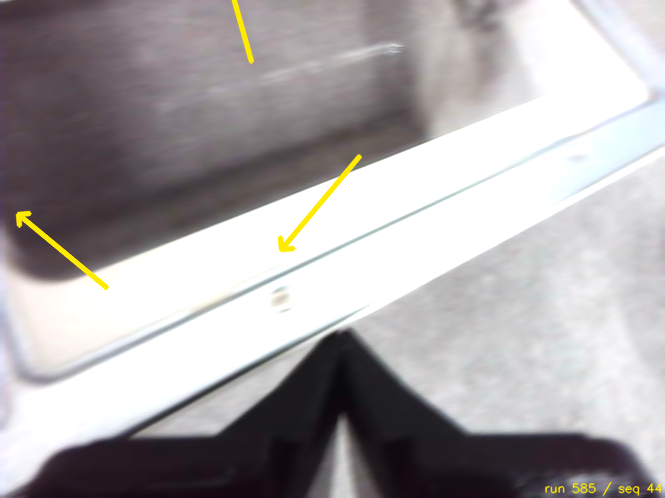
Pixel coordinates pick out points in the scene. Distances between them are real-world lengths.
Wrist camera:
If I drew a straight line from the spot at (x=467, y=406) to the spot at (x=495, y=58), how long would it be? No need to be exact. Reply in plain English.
Measured in 3D, the distance from the spot at (x=467, y=406) to the spot at (x=495, y=58) is 20 cm.
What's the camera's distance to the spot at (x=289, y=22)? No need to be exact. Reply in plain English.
As far as I can tell, the spot at (x=289, y=22) is 23 cm from the camera.
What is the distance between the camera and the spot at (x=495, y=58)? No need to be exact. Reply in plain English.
The camera sees the spot at (x=495, y=58) at a depth of 28 cm.
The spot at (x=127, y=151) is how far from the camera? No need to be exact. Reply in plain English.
Looking through the camera, the spot at (x=127, y=151) is about 19 cm away.
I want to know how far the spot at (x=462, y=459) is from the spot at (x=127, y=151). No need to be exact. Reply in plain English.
The spot at (x=462, y=459) and the spot at (x=127, y=151) sit about 18 cm from each other.
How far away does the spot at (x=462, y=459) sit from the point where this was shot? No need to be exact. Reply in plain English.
From the viewpoint of this photo, the spot at (x=462, y=459) is 5 cm away.
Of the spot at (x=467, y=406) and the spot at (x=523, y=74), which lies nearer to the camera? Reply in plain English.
Of the two, the spot at (x=467, y=406) and the spot at (x=523, y=74), the one nearest the camera is the spot at (x=467, y=406).
